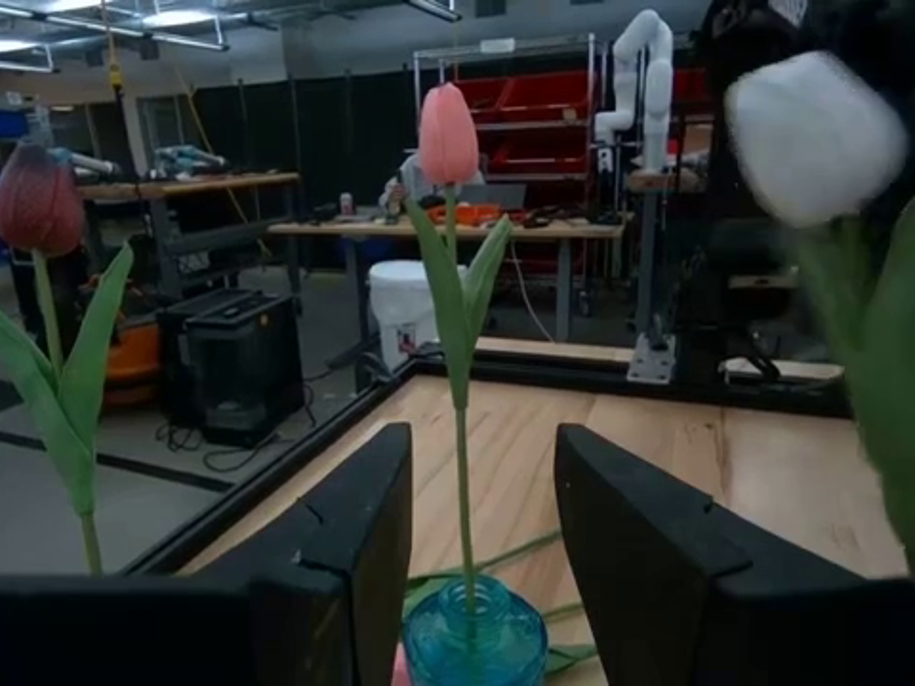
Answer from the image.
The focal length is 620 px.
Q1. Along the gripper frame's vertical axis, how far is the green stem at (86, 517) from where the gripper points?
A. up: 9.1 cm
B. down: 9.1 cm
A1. B.

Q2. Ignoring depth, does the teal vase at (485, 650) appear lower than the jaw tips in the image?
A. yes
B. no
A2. A.

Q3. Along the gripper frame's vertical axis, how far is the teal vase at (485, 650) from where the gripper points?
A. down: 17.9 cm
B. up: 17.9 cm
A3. A.

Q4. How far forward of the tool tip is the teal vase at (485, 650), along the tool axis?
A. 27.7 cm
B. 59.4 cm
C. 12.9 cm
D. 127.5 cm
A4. C.

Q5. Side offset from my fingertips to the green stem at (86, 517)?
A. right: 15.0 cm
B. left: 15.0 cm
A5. B.

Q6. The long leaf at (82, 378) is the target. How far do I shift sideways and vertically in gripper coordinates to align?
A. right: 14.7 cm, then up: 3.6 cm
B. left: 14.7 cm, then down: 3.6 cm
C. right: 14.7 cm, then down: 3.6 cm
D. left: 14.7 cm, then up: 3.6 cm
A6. B.

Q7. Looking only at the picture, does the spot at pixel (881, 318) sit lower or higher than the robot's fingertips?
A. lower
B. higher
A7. B.

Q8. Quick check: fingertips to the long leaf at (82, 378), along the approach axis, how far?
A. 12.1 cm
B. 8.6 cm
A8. A.

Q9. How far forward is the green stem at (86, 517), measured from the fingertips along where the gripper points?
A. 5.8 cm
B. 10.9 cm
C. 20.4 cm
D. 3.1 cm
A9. B.

